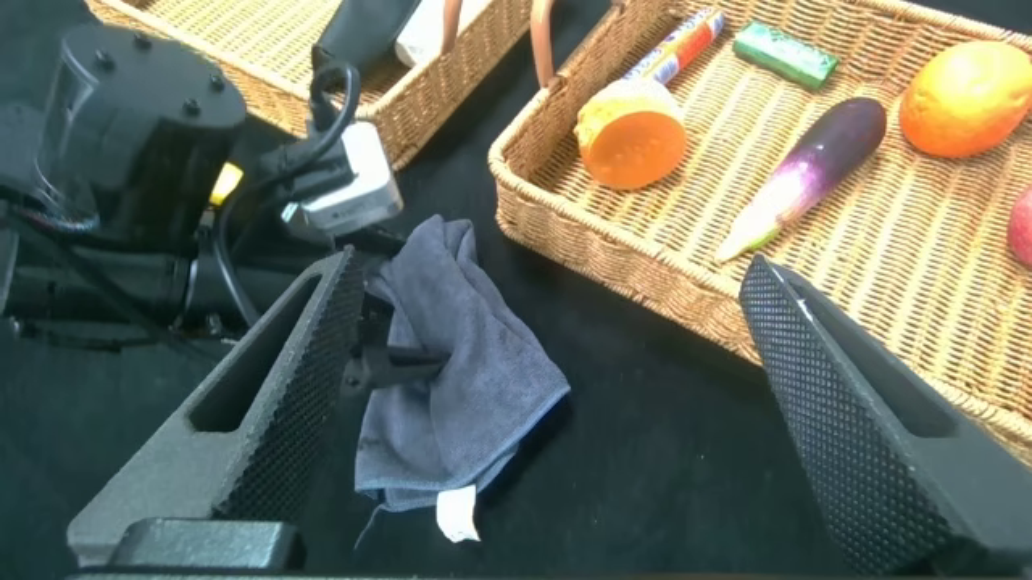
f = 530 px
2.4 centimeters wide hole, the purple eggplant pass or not No
